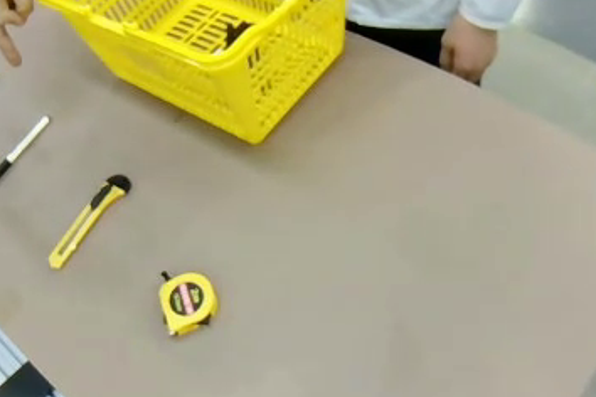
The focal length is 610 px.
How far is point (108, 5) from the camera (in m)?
0.781
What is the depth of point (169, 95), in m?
0.761
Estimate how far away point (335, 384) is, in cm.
59.6
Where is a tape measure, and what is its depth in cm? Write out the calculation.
Location: (187, 295)
Opposite edges: (189, 273), (189, 332)
Apparent size = 332 - 273 = 59 px
Actual size ≈ 6.4 cm
Distance from the camera = focal length × actual size / apparent size = 610 × 6.4 / 59 = 66.2 cm
